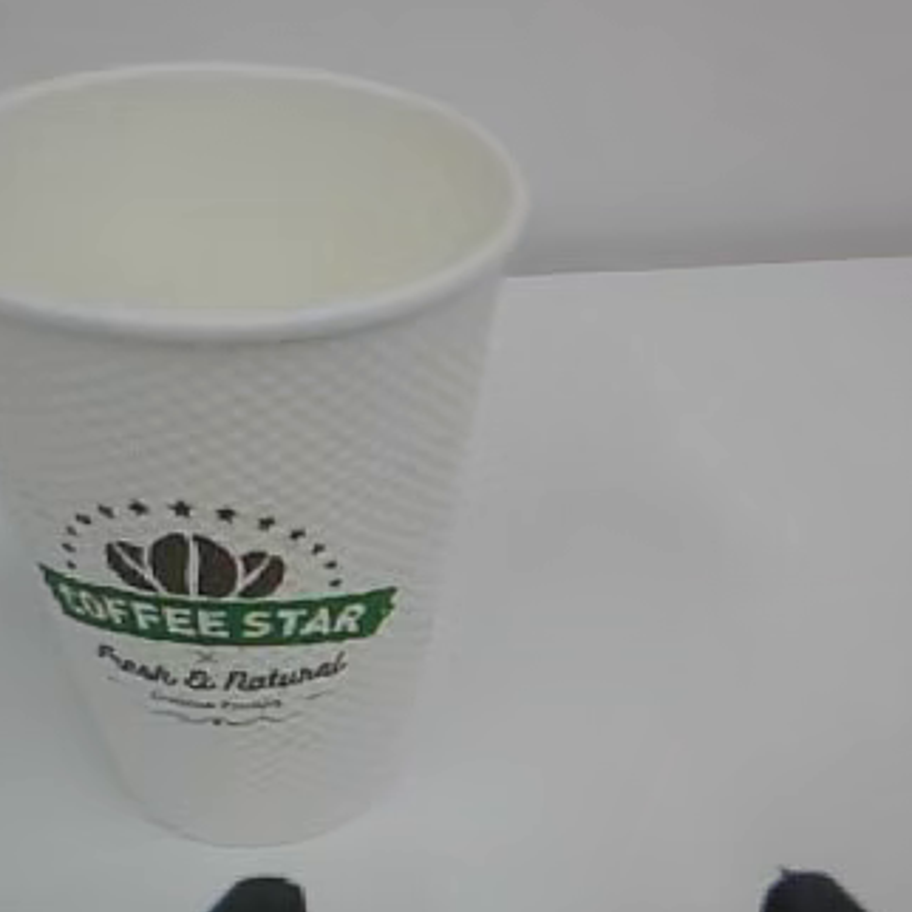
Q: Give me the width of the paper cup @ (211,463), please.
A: 7.7 cm.
